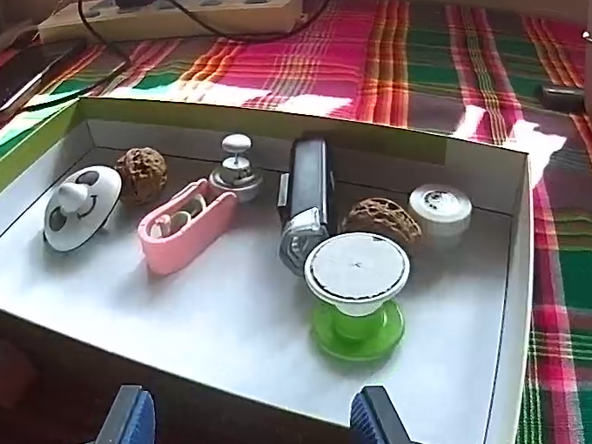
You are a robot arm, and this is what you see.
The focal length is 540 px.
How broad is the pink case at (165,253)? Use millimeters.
26 mm
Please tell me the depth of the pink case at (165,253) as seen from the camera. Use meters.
0.217 m
